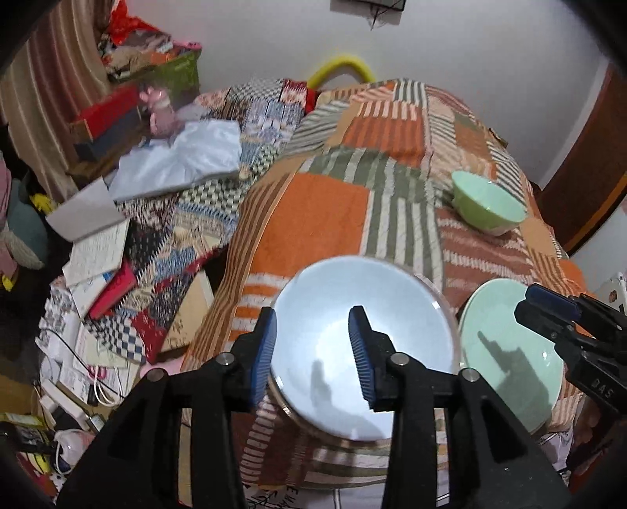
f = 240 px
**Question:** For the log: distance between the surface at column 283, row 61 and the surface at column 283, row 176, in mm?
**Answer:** About 1368 mm, straight-line.

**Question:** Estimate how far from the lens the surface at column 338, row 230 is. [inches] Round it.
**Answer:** Somewhere near 11 in.

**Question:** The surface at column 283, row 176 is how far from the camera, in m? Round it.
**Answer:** That's 0.36 m.

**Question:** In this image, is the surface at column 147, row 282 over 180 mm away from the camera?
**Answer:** Yep

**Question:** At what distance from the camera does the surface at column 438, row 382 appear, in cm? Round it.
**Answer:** Depth: 7 cm.

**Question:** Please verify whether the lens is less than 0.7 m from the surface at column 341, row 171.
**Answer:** Yep

